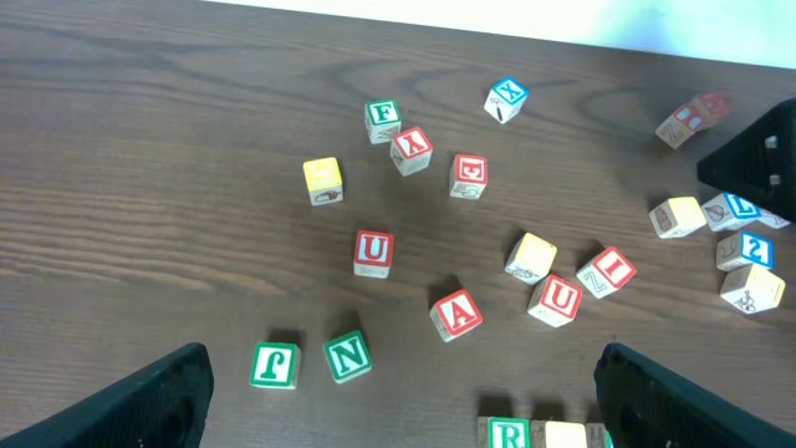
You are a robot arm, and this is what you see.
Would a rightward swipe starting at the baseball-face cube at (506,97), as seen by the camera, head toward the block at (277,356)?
no

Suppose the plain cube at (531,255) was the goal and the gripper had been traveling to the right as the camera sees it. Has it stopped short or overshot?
stopped short

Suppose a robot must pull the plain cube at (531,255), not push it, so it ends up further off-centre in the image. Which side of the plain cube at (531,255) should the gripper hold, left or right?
right

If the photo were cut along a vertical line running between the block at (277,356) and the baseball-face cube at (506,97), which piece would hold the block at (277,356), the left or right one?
left

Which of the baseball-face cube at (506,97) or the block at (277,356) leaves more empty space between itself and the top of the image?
the block

